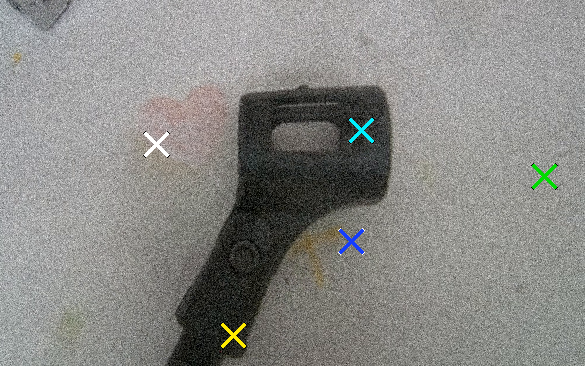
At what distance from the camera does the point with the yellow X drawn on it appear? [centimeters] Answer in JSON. {"value_cm": 12.3}
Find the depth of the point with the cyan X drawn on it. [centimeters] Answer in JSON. {"value_cm": 12.8}
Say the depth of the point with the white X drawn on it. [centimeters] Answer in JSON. {"value_cm": 15.1}
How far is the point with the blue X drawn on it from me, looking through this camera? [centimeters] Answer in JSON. {"value_cm": 15.1}
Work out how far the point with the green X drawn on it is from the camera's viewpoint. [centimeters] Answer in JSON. {"value_cm": 16.2}
